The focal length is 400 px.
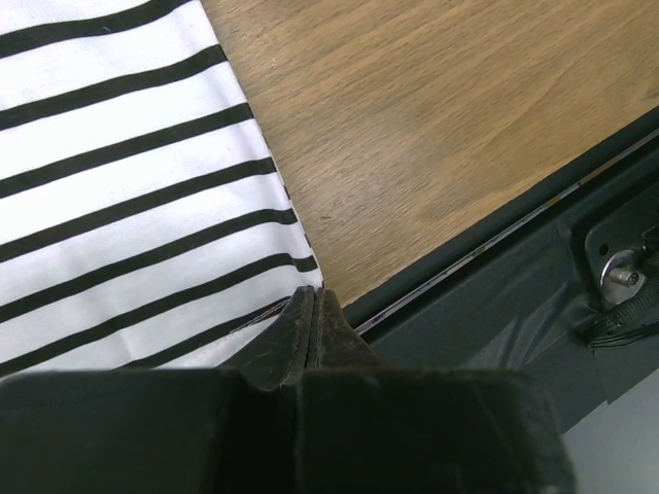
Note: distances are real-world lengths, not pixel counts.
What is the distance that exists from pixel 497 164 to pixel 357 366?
0.140 metres

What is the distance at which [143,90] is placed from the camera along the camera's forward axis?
0.134 meters

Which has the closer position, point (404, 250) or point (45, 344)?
point (45, 344)

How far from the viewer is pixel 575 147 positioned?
19.2 centimetres

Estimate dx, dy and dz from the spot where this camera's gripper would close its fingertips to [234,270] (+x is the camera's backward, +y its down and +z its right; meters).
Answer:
(-0.005, -0.010, -0.032)

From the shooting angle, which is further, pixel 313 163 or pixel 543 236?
pixel 543 236

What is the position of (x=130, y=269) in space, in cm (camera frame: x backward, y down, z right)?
(-14.4, 0.6, -7.3)

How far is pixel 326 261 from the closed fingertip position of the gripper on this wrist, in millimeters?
23

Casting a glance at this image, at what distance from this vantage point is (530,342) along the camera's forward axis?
211 mm

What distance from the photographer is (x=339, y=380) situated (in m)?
0.034

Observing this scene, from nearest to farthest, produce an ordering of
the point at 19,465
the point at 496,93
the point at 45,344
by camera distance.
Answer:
the point at 19,465 → the point at 45,344 → the point at 496,93

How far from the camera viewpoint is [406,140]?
166 millimetres

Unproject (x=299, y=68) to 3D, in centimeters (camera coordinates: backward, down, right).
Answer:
(-14.8, -6.8, -1.2)

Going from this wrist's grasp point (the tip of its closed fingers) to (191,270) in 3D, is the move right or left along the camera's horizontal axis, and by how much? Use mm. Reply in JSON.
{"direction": "left", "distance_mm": 47}

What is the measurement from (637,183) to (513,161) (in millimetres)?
82

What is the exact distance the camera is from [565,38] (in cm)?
17.8

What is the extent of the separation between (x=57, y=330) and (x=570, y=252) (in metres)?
0.233

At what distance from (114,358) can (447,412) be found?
0.489 ft

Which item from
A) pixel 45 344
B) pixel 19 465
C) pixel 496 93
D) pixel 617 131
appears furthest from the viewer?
pixel 617 131

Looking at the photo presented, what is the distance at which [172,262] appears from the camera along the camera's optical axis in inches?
5.80

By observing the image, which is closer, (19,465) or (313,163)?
(19,465)

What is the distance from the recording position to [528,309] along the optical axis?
207mm

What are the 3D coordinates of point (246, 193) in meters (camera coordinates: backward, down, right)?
(-0.150, -0.022, -0.032)

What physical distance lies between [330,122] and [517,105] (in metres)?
0.088

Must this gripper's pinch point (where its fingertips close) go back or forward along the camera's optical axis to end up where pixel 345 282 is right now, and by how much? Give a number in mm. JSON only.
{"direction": "forward", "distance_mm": 23}

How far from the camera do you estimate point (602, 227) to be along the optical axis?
0.203m

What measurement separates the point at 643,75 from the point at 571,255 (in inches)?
3.66
